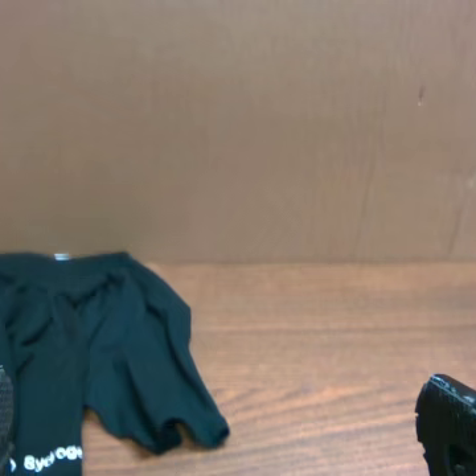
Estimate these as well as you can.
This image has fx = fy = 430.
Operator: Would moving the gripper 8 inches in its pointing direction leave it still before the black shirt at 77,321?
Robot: Yep
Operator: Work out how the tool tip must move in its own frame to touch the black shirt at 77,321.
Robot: 152 millimetres left, 213 millimetres down, 307 millimetres forward
